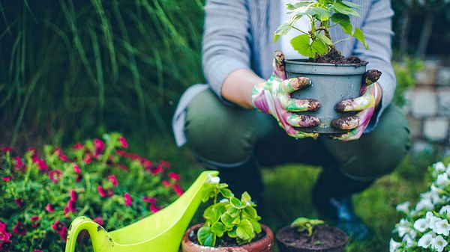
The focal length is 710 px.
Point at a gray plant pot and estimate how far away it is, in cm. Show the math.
Location: (326, 89)
Endpoints: (315, 63), (345, 131)
Size in pixels = √((345 − 315)² + (131 − 63)²) = 74 px
Actual size ≈ 13.7 cm
Distance from the camera = focal length × actual size / size in pixels = 710 × 13.7 / 74 = 131.4 cm
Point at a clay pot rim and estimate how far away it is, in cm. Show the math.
Location: (252, 243)
Endpoints: (183, 238), (273, 237)
Size in pixels = √((273 − 183)² + (238 − 237)²) = 90 px
Actual size ≈ 17.6 cm
Distance from the camera = focal length × actual size / size in pixels = 710 × 17.6 / 90 = 138.8 cm
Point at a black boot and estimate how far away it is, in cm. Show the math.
Location: (340, 201)
Endpoints: (324, 169), (359, 239)
Size in pixels = √((359 − 324)² + (239 − 169)²) = 78 px
Actual size ≈ 19.2 cm
Distance from the camera = focal length × actual size / size in pixels = 710 × 19.2 / 78 = 174.8 cm
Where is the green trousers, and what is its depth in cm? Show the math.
Location: (279, 148)
Endpoints: (184, 130), (405, 152)
Size in pixels = √((405 − 184)² + (152 − 130)²) = 222 px
Actual size ≈ 50.2 cm
Distance from the camera = focal length × actual size / size in pixels = 710 × 50.2 / 222 = 160.5 cm
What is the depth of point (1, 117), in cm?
188.0
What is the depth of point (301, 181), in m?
2.114
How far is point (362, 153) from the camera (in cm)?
159.3
